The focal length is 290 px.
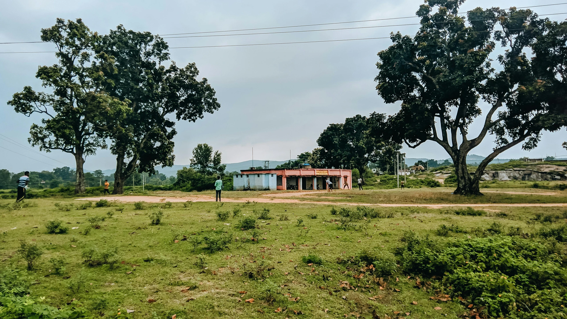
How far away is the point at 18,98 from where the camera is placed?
2453 cm

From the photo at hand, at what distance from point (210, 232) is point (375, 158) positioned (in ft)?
189

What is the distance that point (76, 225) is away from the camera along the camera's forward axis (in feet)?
32.7

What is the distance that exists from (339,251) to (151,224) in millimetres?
6805

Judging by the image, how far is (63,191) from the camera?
2900 cm

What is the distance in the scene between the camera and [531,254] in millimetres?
6273

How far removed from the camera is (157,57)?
32969 millimetres

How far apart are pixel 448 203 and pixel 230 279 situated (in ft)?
68.1

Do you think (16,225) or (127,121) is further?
(127,121)

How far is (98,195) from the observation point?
26.5 metres

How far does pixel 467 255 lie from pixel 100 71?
31.5 m

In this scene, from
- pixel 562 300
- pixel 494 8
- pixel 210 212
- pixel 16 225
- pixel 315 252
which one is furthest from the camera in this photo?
pixel 494 8

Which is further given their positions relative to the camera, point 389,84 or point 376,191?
point 376,191

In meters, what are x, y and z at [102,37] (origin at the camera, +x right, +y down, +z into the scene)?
(-18.91, -12.73, 29.91)

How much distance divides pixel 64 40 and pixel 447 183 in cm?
5794

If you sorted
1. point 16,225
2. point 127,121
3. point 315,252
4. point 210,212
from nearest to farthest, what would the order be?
point 315,252 → point 16,225 → point 210,212 → point 127,121

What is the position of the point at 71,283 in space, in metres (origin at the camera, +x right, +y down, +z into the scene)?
(-3.52, 2.06, 4.76)

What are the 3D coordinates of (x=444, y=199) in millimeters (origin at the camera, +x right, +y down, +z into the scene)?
(12837, 3225, 22844)

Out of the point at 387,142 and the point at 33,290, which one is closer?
the point at 33,290

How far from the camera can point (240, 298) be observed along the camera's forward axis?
16.0 ft

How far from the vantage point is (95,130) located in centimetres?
2773

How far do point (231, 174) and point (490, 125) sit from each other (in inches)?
2022

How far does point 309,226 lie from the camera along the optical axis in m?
10.4
